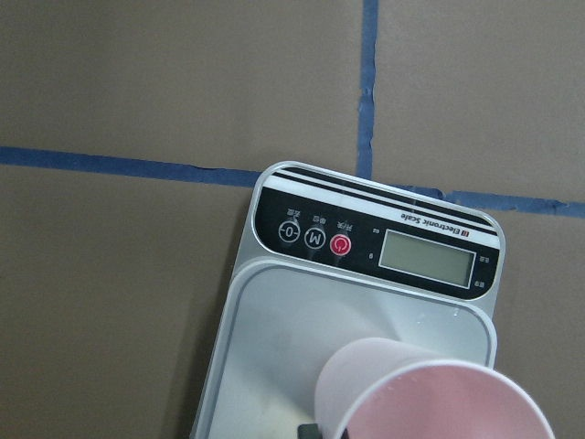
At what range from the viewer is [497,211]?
0.268m

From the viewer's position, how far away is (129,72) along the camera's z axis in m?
0.247

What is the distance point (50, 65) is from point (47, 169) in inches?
2.38

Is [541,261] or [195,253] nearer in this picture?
[195,253]

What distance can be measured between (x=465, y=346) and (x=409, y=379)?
3.8 centimetres

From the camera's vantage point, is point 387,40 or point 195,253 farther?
point 387,40

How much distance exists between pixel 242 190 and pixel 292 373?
0.105 m

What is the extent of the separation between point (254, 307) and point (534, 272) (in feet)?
0.594

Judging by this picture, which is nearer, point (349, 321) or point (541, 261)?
point (349, 321)

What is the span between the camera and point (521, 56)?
0.910 ft

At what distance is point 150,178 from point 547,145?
250 mm

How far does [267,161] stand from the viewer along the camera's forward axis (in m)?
0.253

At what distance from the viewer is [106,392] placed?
23.4 cm

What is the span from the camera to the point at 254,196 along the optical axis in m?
0.230

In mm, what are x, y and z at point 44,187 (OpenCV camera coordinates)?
(-139, -20, 237)

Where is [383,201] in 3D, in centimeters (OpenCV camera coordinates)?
(5.0, -1.1, 23.7)

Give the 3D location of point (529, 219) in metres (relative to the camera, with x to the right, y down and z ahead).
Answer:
(0.151, -0.001, 0.271)

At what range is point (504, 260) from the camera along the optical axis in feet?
0.876

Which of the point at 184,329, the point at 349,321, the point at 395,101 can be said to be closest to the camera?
the point at 349,321

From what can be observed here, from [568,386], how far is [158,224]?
27.1 cm

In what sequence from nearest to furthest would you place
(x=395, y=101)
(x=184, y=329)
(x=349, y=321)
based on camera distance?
(x=349, y=321) → (x=184, y=329) → (x=395, y=101)

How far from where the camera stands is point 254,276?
0.703 ft

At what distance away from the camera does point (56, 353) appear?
0.232 meters
